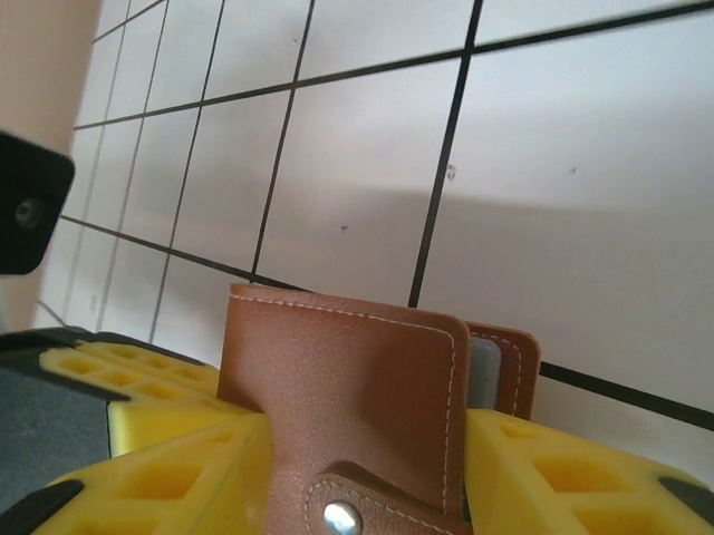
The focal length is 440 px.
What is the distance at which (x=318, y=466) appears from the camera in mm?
107

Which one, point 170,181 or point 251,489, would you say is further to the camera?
point 170,181

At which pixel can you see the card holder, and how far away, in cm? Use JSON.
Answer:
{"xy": [347, 380], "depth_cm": 10.3}

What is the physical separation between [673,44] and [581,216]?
0.159 feet

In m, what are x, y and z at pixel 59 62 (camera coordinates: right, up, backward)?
(-0.350, 0.247, -0.515)

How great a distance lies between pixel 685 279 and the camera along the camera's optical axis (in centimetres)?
10.5

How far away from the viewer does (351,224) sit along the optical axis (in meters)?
0.182

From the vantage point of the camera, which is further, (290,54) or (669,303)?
(290,54)

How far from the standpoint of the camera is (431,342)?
91 millimetres

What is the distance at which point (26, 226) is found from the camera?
134mm

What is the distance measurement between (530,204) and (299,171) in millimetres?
115

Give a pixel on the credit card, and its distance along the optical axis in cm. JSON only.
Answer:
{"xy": [482, 373], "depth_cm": 9.2}

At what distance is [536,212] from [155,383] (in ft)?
0.394

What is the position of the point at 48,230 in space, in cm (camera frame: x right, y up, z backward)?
(-10.1, 1.4, -14.3)

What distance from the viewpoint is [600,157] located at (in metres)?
0.121

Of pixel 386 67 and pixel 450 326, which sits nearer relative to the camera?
pixel 450 326

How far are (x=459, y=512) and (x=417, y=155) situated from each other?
0.390 ft

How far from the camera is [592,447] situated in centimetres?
7.2

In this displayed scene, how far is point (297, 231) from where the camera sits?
8.07 inches
